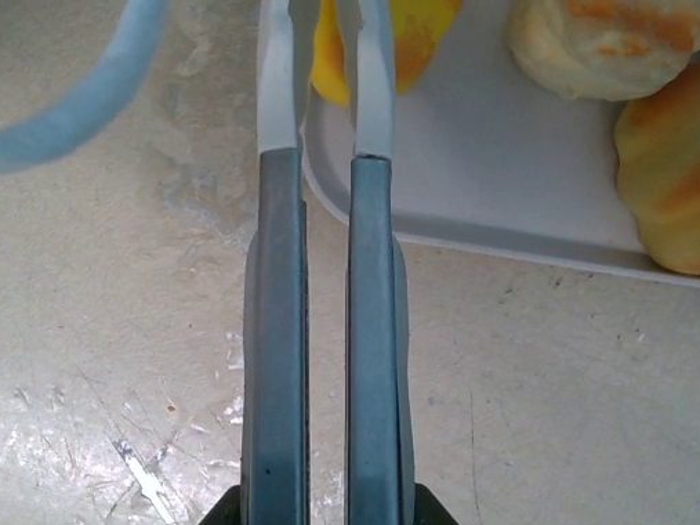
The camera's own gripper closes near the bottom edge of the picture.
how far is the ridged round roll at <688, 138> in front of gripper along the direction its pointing Around 4.6 inches
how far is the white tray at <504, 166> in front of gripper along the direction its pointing Around 5.4 inches
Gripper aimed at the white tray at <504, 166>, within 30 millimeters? Nope
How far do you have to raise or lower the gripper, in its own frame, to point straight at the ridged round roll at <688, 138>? 1.8 inches up
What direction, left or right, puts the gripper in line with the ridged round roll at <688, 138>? Right
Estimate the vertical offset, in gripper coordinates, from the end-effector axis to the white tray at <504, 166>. 1.3 inches up
